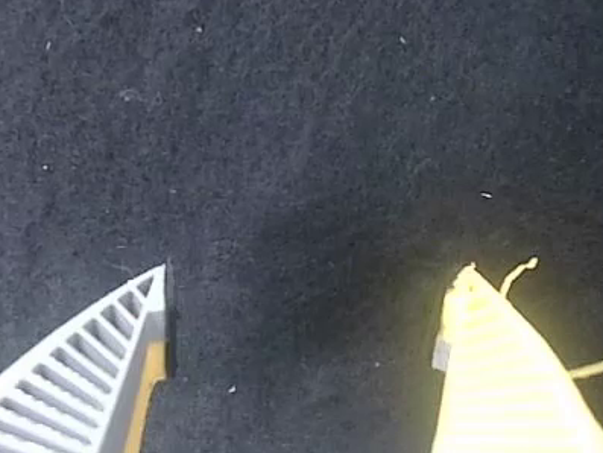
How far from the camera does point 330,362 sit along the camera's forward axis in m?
0.145

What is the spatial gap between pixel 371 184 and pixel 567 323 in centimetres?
4.7

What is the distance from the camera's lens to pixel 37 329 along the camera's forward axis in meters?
0.145

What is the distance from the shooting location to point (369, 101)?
0.141 meters

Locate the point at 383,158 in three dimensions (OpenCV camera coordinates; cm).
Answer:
(1.7, -1.4, 14.2)

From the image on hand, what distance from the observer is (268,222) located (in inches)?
5.64

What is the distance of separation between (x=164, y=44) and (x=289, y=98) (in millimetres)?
28

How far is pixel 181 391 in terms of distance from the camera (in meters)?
0.146

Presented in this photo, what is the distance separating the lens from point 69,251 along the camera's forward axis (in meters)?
0.144

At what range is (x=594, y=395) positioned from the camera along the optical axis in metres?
0.145

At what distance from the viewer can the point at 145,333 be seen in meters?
0.109

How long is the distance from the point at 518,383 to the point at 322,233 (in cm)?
5.6

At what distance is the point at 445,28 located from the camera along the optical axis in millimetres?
140

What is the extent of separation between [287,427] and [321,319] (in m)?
0.024

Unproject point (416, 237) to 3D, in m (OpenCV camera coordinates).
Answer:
(0.023, 0.002, 0.143)

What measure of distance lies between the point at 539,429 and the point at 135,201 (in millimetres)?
89

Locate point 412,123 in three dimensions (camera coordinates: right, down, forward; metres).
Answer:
(0.022, -0.021, 0.141)

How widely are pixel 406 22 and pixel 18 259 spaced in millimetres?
95
